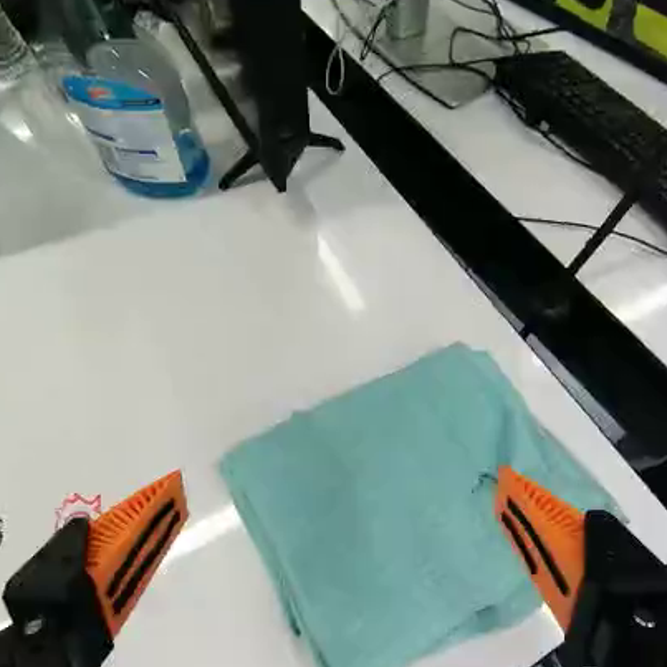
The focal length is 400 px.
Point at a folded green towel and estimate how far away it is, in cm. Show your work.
Pixel: (403, 502)
Endpoints: (272, 579), (561, 443)
Span in pixels = sqrt((561 - 272)^2 + (579 - 443)^2) = 319 px
True span: about 25.0 cm
Depth = focal length * true span / span in pixels = 400 * 25.0 / 319 = 31.3 cm
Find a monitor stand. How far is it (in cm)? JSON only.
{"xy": [277, 103], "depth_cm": 33.6}
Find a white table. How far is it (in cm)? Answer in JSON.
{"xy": [144, 368], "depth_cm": 35.7}
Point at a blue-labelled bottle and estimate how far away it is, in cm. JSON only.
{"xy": [136, 119], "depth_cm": 36.3}
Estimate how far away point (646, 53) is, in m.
0.527
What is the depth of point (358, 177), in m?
0.458
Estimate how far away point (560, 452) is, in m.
0.317
